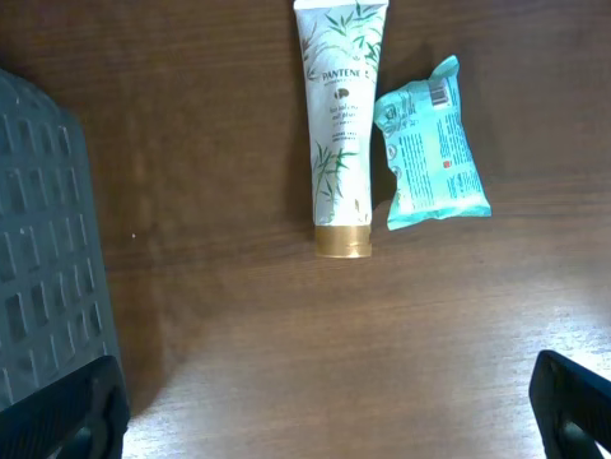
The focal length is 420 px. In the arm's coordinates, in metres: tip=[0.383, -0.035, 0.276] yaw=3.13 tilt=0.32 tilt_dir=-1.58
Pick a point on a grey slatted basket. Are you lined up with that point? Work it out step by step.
Grey slatted basket: pixel (17, 307)
Spot straight below the gripper: (331, 232)
Error right in the image ~ -0.186 m
Error up in the image ~ -0.034 m
Image right, in the arm's axes = (cos(yaw), sin(yaw)) = (cos(3.13), sin(3.13)) = (-1.000, 0.012)
Image up, in the arm's axes = (-sin(yaw), cos(yaw)) = (-0.012, -1.000)
Move = error right * image right + error up * image up = -0.186 * (-1.000, 0.012) + (-0.034) * (-0.012, -1.000) = (0.186, 0.032) m
Target = tip + move = (0.383, -0.035) + (0.186, 0.032) = (0.569, -0.003) m
Distance to move = sqrt(0.186**2 + 0.032**2) = 0.189 m
Lined up (within 0.02 m)? 0.189 >= 0.02, so no
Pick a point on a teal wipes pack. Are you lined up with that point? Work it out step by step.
Teal wipes pack: pixel (419, 120)
Spot straight below the gripper: (331, 232)
Error right in the image ~ 0.070 m
Error up in the image ~ 0.089 m
Image right, in the arm's axes = (cos(yaw), sin(yaw)) = (cos(3.13), sin(3.13)) = (-1.000, 0.012)
Image up, in the arm's axes = (-sin(yaw), cos(yaw)) = (-0.012, -1.000)
Move = error right * image right + error up * image up = 0.070 * (-1.000, 0.012) + 0.089 * (-0.012, -1.000) = (-0.071, -0.088) m
Target = tip + move = (0.383, -0.035) + (-0.071, -0.088) = (0.312, -0.123) m
Distance to move = sqrt((-0.071)**2 + (-0.088)**2) = 0.113 m
Lined up (within 0.02 m)? 0.113 >= 0.02, so no
